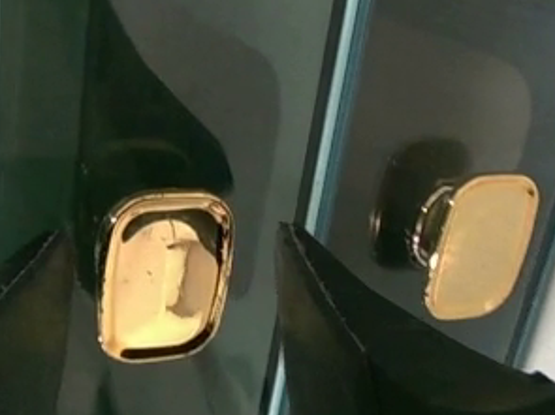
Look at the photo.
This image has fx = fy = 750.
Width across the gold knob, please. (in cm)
~2.6 centimeters
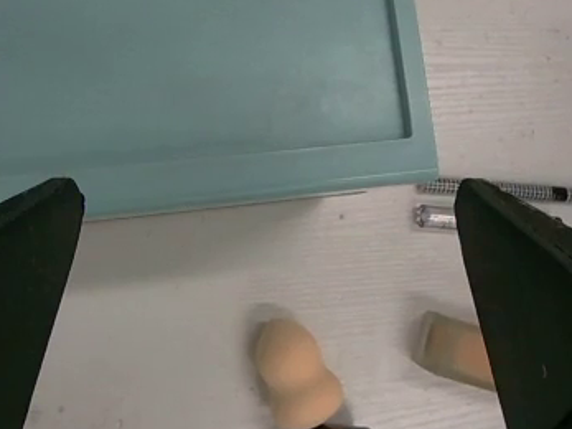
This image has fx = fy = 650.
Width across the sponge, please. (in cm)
~3.7 centimeters
